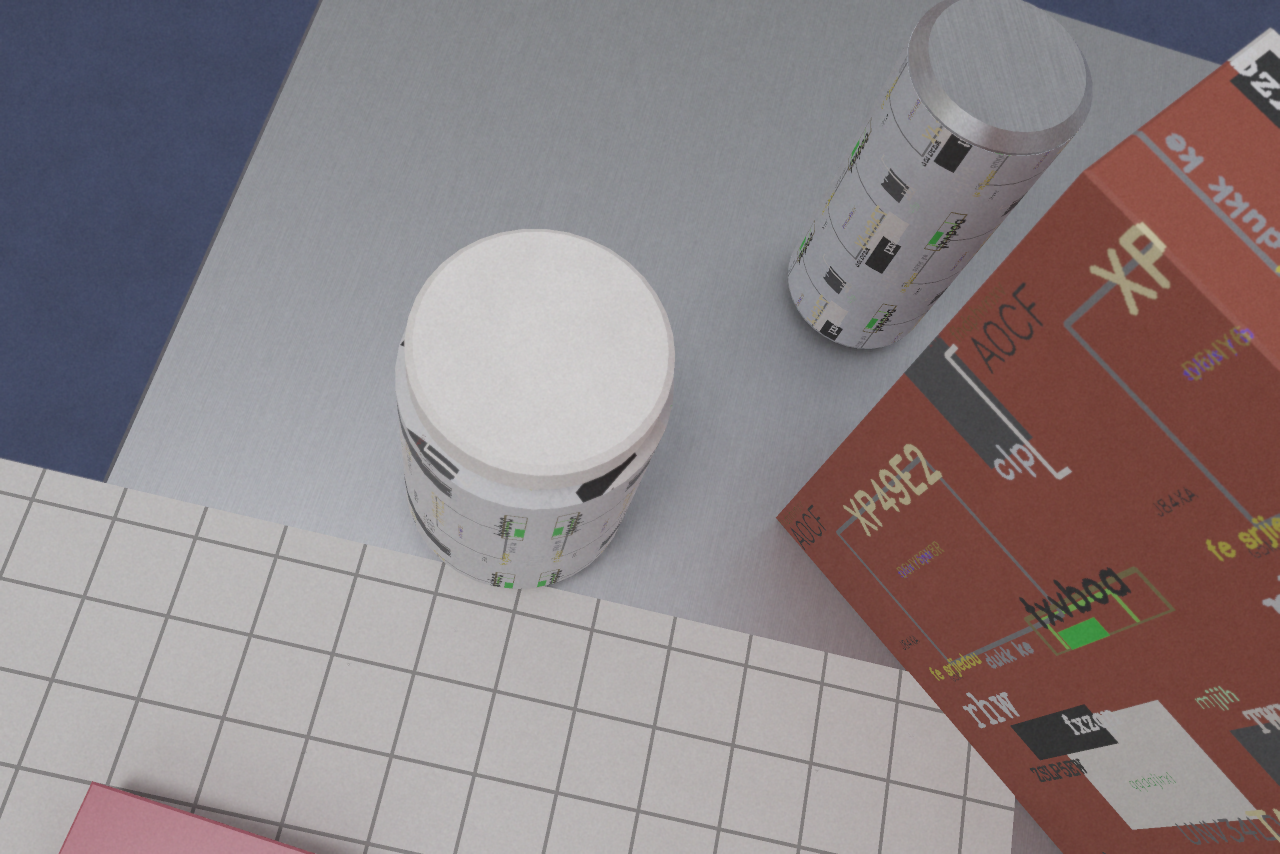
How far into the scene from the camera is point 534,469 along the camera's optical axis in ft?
0.942

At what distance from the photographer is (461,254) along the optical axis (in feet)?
0.996

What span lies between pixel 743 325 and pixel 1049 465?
0.594 ft

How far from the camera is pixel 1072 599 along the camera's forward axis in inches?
11.67

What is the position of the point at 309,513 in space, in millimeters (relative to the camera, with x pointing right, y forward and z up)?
(-107, 390, -28)

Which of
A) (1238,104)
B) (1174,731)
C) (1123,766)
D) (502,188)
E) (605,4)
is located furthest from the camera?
(605,4)

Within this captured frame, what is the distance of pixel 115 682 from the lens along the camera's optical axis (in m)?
0.362

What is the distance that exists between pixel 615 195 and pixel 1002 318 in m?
0.222

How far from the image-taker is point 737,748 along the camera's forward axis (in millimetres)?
383

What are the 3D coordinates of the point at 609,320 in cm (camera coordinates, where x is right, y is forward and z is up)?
(-0.8, 30.3, 2.7)

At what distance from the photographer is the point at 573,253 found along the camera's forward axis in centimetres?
30.8

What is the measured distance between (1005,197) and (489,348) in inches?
6.17

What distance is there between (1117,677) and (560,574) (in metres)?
0.164

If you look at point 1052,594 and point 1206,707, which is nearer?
point 1206,707

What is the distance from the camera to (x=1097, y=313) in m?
0.231

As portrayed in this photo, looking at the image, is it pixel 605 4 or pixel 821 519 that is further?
pixel 605 4

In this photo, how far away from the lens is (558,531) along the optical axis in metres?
0.326
